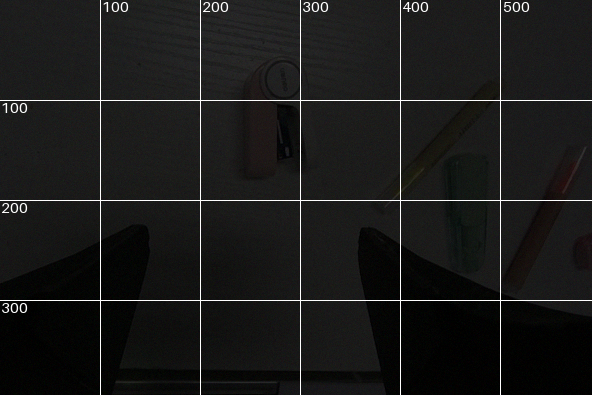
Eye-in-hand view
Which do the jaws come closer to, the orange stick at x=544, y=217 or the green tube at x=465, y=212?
The green tube

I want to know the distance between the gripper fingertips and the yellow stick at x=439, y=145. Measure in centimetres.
16.8 cm

